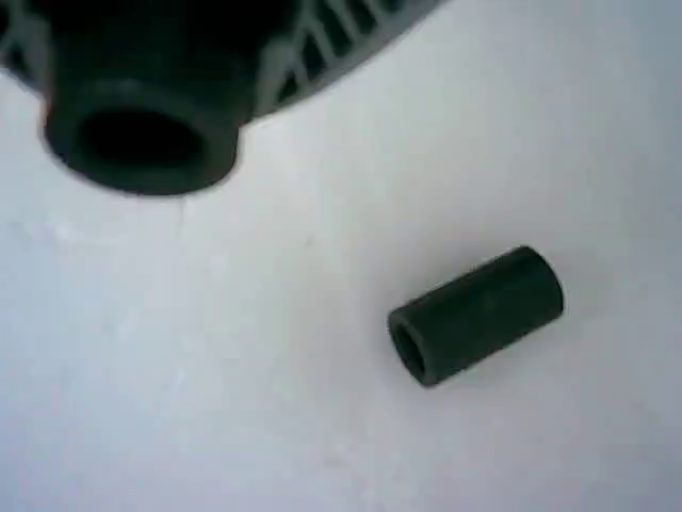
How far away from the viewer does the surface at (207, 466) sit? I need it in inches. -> Approximately 10.1in
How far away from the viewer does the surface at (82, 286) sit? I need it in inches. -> Approximately 10.2in
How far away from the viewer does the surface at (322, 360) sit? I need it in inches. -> Approximately 9.7in
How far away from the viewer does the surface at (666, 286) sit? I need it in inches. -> Approximately 8.8in
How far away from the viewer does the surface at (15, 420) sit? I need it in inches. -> Approximately 10.7in
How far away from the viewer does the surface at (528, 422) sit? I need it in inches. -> Approximately 9.2in
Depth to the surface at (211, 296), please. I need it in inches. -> Approximately 9.9in
